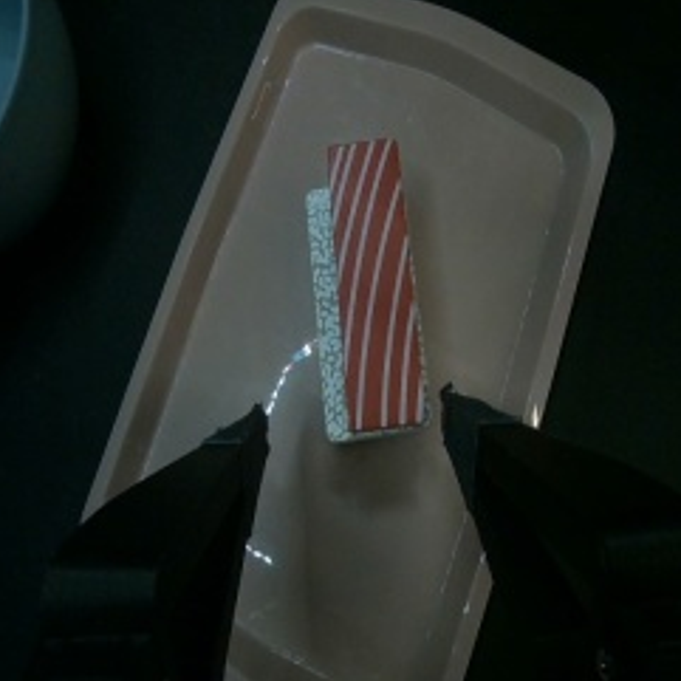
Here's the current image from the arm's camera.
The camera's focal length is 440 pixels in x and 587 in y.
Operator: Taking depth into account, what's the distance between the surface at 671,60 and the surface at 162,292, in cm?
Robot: Looks like 24.0 centimetres.
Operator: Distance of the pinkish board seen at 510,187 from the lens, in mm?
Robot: Its depth is about 194 millimetres.
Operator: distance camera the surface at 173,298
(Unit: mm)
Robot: Around 184 millimetres.
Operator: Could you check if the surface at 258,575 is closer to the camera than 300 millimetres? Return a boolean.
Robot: true
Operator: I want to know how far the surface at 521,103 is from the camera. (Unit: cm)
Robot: 19.4 centimetres, roughly.
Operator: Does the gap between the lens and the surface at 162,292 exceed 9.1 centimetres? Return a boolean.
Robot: true
